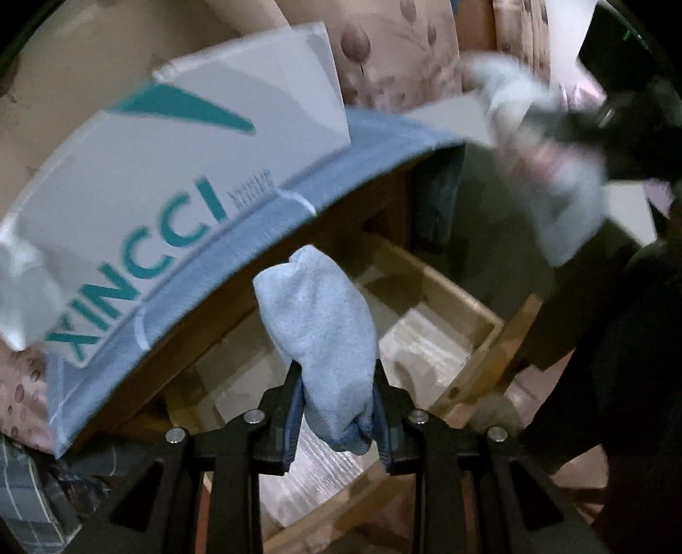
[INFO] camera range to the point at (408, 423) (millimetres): 73
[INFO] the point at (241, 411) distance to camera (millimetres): 301
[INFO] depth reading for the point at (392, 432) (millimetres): 71
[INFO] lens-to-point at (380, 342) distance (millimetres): 336
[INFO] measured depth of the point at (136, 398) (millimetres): 159
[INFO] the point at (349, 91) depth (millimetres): 421
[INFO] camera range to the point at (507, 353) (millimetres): 180
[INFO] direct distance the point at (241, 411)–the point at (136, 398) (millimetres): 167
